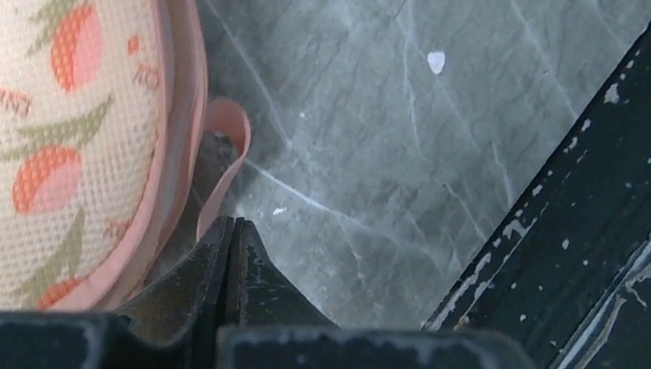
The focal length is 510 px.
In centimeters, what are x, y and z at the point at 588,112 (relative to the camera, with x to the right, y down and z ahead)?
(12.6, -3.5, 26.5)

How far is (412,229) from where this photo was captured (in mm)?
252

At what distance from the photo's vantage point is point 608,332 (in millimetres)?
265

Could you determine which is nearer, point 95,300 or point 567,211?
point 95,300

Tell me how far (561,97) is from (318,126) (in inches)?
4.72

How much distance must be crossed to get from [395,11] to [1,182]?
18.5cm

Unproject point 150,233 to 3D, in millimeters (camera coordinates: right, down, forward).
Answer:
(-64, 18, 181)

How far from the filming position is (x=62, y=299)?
174 mm

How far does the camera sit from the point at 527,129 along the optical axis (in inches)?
10.24

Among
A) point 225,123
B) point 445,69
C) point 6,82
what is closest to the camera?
point 6,82

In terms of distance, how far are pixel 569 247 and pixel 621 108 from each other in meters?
0.07

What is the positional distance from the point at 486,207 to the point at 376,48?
0.09m

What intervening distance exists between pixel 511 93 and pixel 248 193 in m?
0.14

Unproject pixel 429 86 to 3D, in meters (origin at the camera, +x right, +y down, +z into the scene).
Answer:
(0.049, -0.047, 0.250)

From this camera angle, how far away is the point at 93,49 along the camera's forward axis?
0.17 meters

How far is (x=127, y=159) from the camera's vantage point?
17.2 cm

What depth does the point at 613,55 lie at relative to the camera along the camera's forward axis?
0.27 metres

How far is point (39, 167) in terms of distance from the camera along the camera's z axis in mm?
167

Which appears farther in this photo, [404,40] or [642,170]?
[642,170]

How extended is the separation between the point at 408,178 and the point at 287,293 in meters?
0.17

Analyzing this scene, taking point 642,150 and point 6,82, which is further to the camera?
point 642,150

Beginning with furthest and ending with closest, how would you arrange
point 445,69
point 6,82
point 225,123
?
point 445,69, point 225,123, point 6,82

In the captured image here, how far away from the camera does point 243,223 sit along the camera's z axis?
13.6cm
